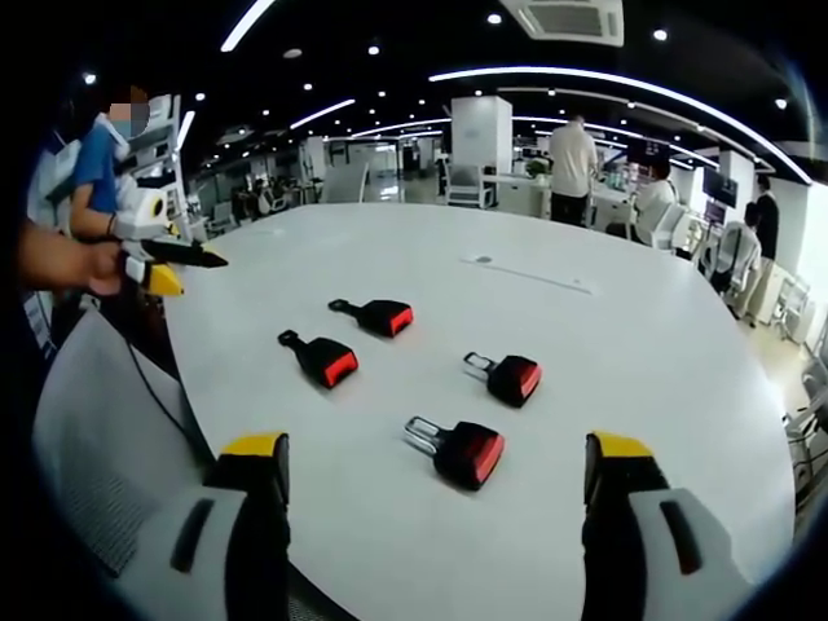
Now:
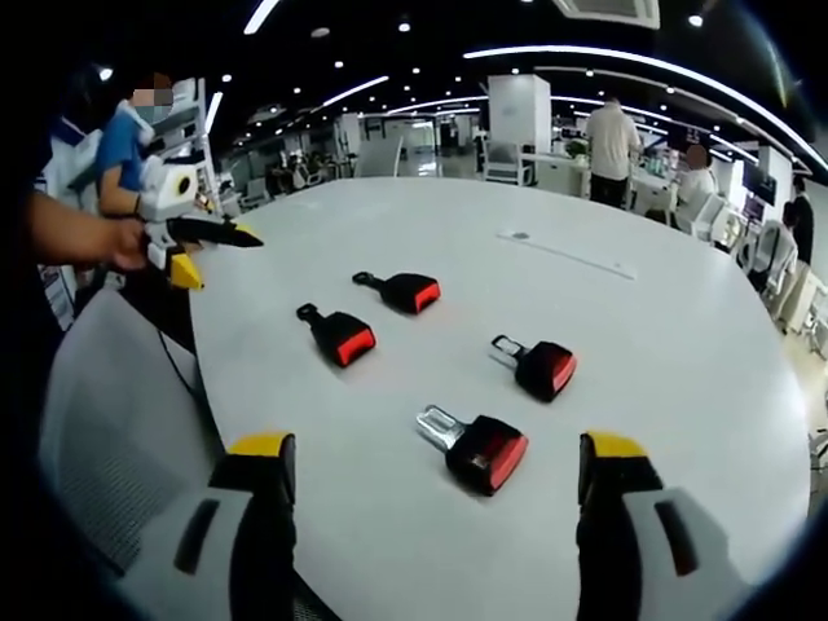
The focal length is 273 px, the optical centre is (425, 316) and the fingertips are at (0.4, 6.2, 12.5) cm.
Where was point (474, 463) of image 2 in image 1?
[459, 462]
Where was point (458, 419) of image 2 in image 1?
[441, 427]
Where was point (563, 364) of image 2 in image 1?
[529, 373]
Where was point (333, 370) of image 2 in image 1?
[319, 391]
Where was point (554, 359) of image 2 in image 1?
[521, 369]
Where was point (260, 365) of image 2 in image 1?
[248, 389]
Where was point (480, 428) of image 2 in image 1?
[461, 433]
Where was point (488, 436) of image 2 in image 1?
[468, 440]
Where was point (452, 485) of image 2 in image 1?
[439, 485]
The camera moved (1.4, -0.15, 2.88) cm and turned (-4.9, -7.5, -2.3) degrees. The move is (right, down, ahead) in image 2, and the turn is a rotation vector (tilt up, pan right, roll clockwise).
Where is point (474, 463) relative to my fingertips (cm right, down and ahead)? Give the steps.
Same point in image 1: (459, 462)
Lens distortion: large, but it has little effect on this depth
Without the rotation = (459, 462) rotated by (4.9, 7.5, 2.3) degrees = (489, 438)
Shift in y = 438 - 463 = -25 px
Pixels from centre = 438 - 316 = 122 px
Depth = (focal length * move down - pixels from centre * move ahead) / shift = (273 * (-0.15) - 122 * 2.88) / (-25) = (-40.95 - 351.36) / (-25) = -392.31 / (-25) = 15.7 cm
Right of the camera ≈ 3.2 cm
Down from the camera ≈ 9.6 cm
Offset = (right, down, depth) - fingertips = (3.2, 9.6, 15.7) - (0.4, 6.2, 12.5) = (2.8, 3.4, 3.2) cm
Between the fingers? no
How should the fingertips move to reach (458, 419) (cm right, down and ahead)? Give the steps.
Same point in image 1: (441, 427)
Lens distortion: too large to triangulate
Estimated depth ≈ 22.0 cm
Right of the camera ≈ 2.9 cm
Down from the camera ≈ 8.9 cm
Offset = (right, down, depth) - fingertips = (2.9, 8.9, 22.0) - (0.4, 6.2, 12.5) = (2.5, 2.7, 9.5) cm
Between the fingers? no
